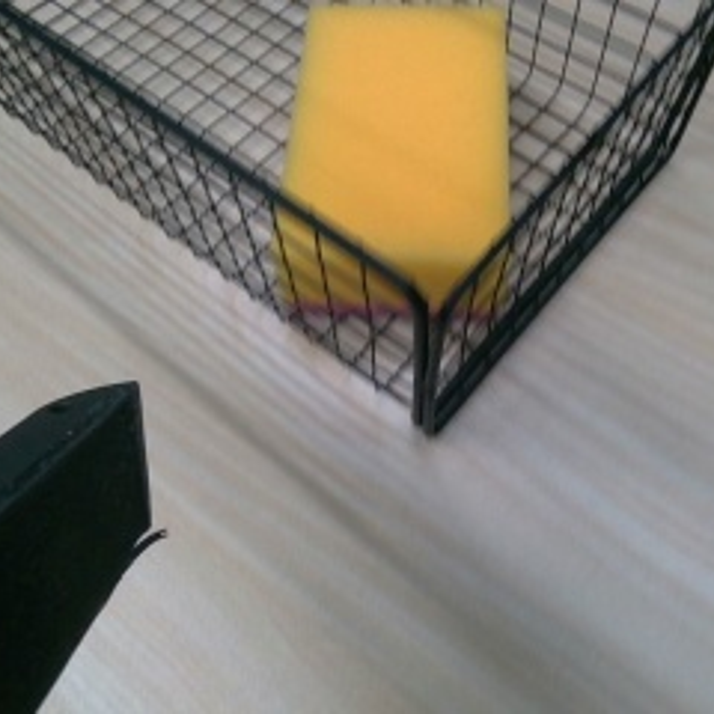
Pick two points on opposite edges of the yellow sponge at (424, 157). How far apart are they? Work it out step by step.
Actual size ≈ 6.8 cm
Endpoints: (287, 157), (507, 157)
Size in the image = 507 - 287 = 220 px
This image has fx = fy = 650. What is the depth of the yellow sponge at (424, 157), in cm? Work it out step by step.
Depth = focal length * actual size / size in the image = 650 * 6.8 / 220 = 20.1 cm
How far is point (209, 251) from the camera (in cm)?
22.0
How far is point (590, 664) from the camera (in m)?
0.16
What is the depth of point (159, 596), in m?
0.17
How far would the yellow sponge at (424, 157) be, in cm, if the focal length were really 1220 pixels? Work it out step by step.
Depth = focal length * actual size / size in the image = 1220 * 6.8 / 220 = 37.7 cm
